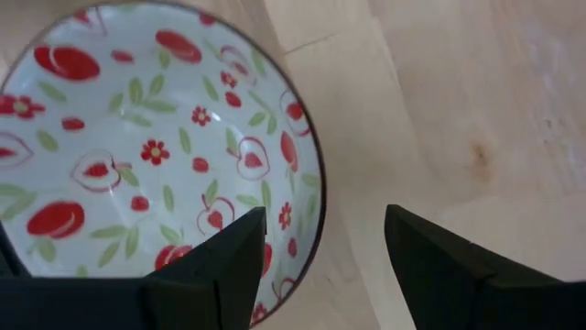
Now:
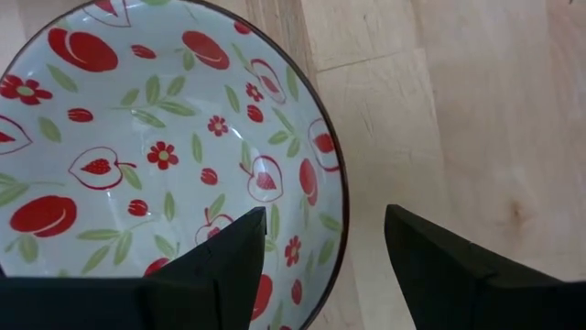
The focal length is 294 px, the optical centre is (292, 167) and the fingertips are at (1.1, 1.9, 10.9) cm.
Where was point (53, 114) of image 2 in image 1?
[48, 125]
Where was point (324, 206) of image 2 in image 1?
[304, 167]
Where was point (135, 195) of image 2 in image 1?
[136, 192]
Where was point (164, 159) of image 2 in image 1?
[156, 155]
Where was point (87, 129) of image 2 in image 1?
[81, 136]
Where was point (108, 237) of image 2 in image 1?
[117, 234]
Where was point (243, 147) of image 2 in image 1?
[227, 132]
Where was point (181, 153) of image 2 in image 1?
[171, 147]
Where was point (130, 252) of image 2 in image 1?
[139, 243]
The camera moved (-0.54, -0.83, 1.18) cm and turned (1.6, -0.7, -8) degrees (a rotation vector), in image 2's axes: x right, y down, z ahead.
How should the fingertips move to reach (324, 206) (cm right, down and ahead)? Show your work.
Match in image 1: (304, 167)
Lens distortion: small
Corrected for the turn = (304, 167) rotated by (-1.6, 0.7, 8) degrees = (307, 177)
Shift in y = 177 - 206 = -29 px
Pixels from centre = 177 - 167 = 10 px
Depth = (focal length × move down - pixels from centre × move ahead) / shift = (294 × (-0.83) - 10 × 1.18) / (-29) = (-244.02 - 11.8) / (-29) = -255.82 / (-29) = 8.8 cm
Right of the camera = (x - centre x) × depth / focal length = (324 - 292) × 8.8 / 294 = 1.0 cm
Down from the camera = (y - centre y) × depth / focal length = (206 - 167) × 8.8 / 294 = 1.2 cm
Offset = (right, down, depth) - fingertips = (1.0, 1.2, 8.8) - (1.1, 1.9, 10.9) = (-0.1, -0.7, -2.1) cm
Would the fingertips close on that exact spot? maybe
